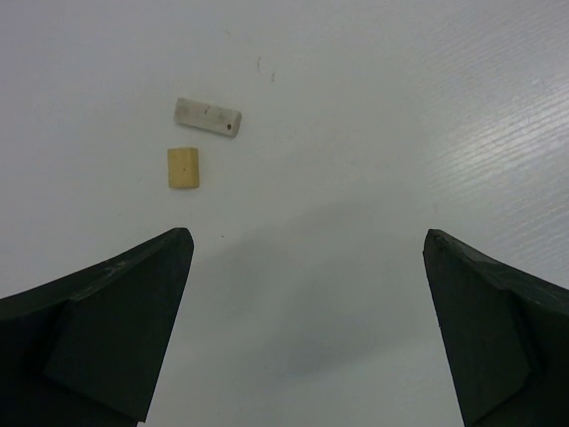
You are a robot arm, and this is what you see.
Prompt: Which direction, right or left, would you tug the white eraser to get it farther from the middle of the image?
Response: left

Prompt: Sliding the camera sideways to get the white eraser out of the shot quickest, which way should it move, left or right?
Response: right

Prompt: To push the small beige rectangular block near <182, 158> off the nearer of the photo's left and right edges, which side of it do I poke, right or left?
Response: right

